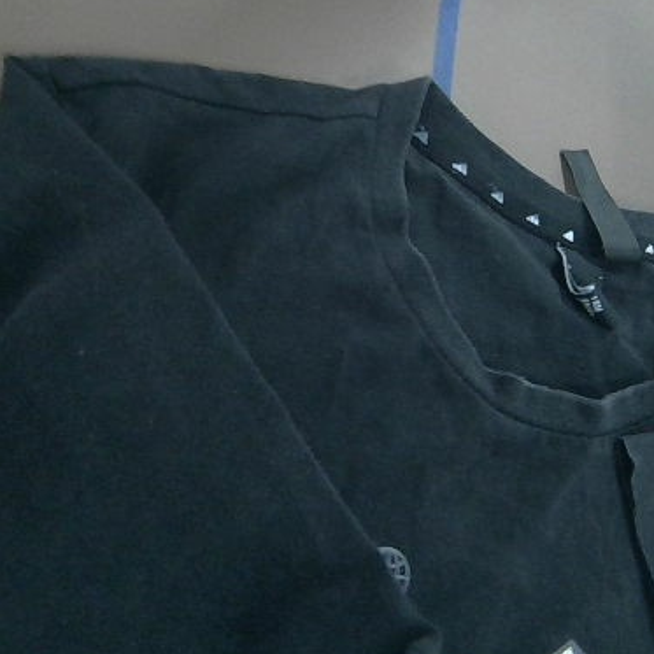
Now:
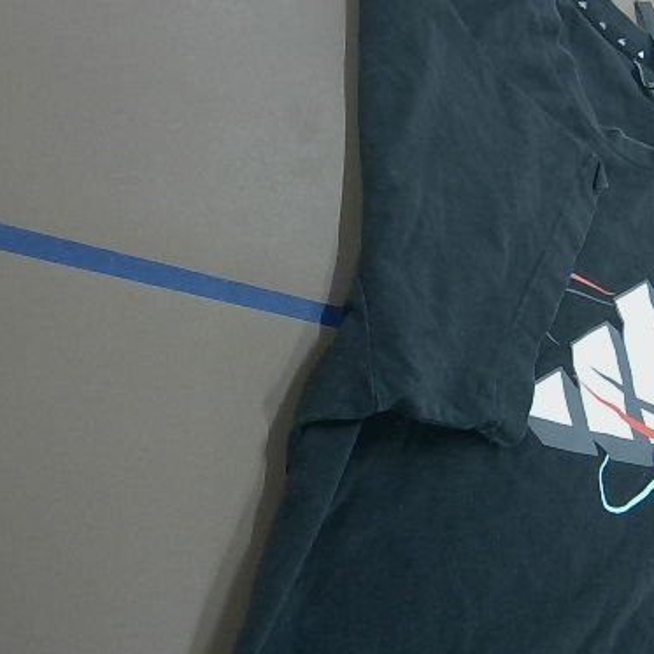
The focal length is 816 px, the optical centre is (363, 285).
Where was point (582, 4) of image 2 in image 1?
[460, 167]
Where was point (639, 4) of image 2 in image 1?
[567, 155]
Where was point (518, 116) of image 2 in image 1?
[312, 381]
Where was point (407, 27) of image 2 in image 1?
[64, 250]
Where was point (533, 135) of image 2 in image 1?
[344, 412]
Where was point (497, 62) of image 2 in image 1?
[276, 286]
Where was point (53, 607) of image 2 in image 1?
out of view
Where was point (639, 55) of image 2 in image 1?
[565, 237]
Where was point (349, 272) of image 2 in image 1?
out of view
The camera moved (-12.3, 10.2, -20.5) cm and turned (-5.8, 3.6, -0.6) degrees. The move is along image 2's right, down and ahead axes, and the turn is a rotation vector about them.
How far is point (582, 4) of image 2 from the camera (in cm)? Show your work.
Match in image 1: (460, 167)
Lens distortion: small
With the camera's turn undone = (460, 167) rotated by (5.8, -3.6, 0.6) degrees = (411, 83)
Shift in x = 411 - 582 = -171 px
Pixels from centre = 411 - 363 = 48 px
Depth = (focal length * move right - pixels from centre * move ahead) / shift = (816 * (-12.3) - 48 * (-20.5)) / (-171) = (-10036.8 - (-984)) / (-171) = -9052.8 / (-171) = 52.9 cm
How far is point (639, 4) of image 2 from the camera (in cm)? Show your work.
Match in image 1: (567, 155)
Lens distortion: small
With the camera's turn undone = (567, 155) rotated by (5.8, -3.6, 0.6) degrees = (519, 73)
Shift in x = 519 - 639 = -120 px
Pixels from centre = 519 - 363 = 156 px
Depth = (focal length * move right - pixels from centre * move ahead) / shift = (816 * (-12.3) - 156 * (-20.5)) / (-120) = (-10036.8 - (-3198)) / (-120) = -6838.8 / (-120) = 57.0 cm
